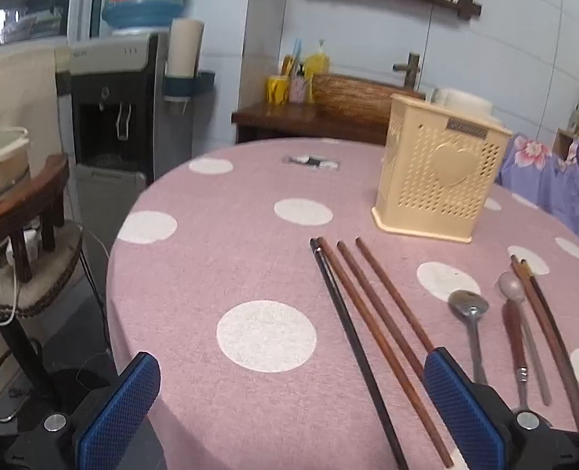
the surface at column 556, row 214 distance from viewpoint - 76.0 centimetres
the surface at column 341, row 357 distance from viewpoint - 21.7 centimetres
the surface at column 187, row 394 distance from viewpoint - 17.7 centimetres
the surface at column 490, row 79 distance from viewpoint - 109.7 centimetres
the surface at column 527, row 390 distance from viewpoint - 19.0 centimetres
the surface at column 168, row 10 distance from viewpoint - 77.9 centimetres
